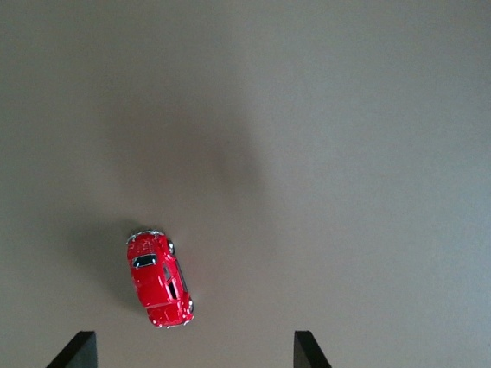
Does reaching the toy mean moving the hand left or right?
(a) left (b) right
a
Along the line the hand is pointing, how far ahead of the fingertips does the toy lie?
(a) 16.1 centimeters (b) 8.6 centimeters
a
